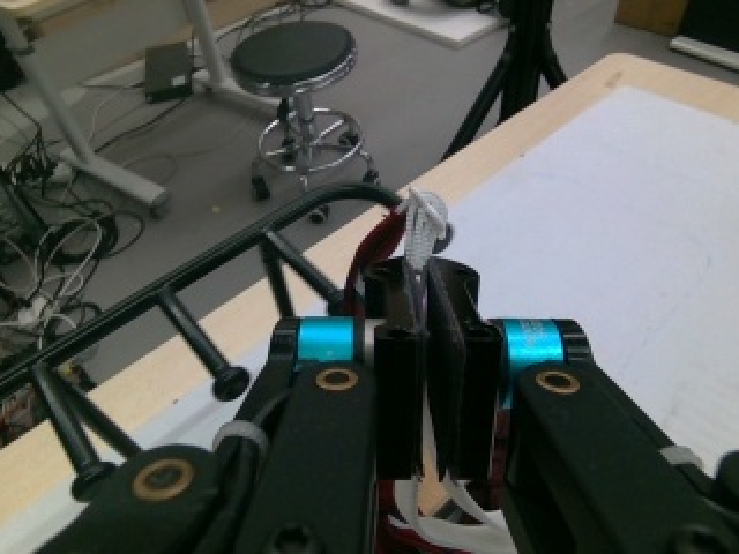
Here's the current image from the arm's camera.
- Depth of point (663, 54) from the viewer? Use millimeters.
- about 1928 mm
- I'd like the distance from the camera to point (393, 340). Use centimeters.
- about 8.0 cm
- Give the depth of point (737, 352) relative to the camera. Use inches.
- about 13.8 in
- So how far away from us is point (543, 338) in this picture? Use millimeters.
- about 79 mm
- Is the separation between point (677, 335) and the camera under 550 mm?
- yep
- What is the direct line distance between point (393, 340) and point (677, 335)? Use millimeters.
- about 362 mm
